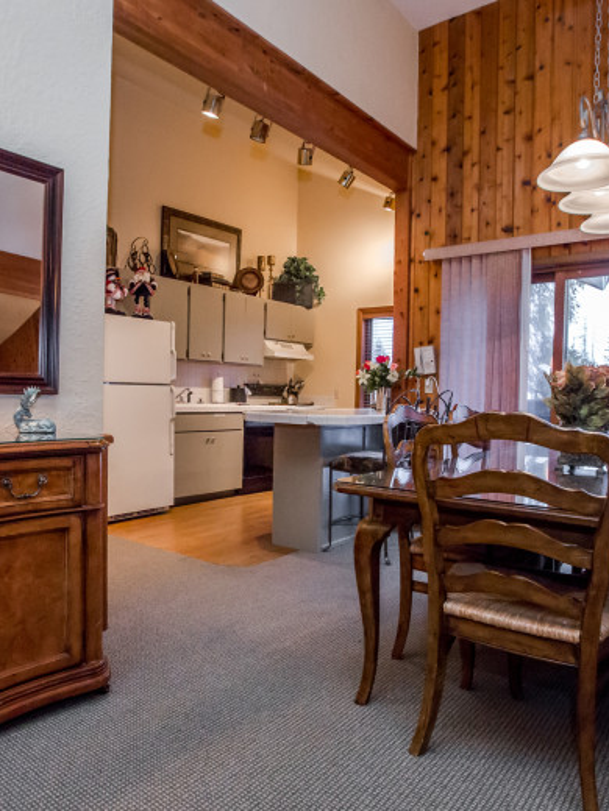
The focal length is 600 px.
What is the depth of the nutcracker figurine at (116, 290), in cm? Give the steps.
Edges: (115, 268), (115, 314)
Actual size ~ 36.4 cm
Apparent size = 314 - 268 = 46 px
Distance = focal length * actual size / apparent size = 600 * 36.4 / 46 = 474.8 cm
